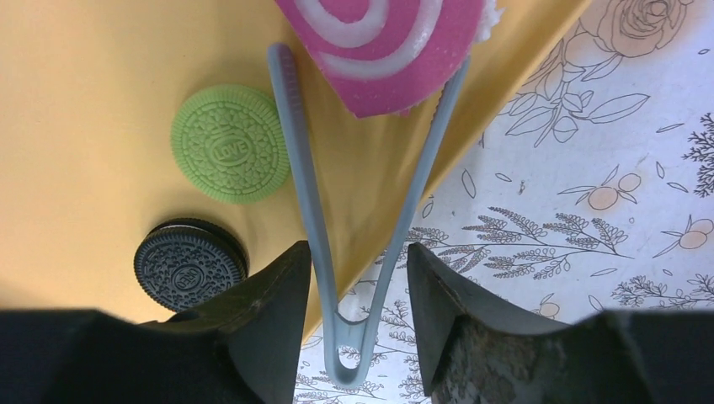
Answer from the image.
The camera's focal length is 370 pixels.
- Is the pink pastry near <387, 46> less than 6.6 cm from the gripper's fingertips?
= No.
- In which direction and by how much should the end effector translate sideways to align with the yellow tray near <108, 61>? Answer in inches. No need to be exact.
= 3 to the left
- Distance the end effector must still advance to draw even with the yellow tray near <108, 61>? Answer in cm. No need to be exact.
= 4
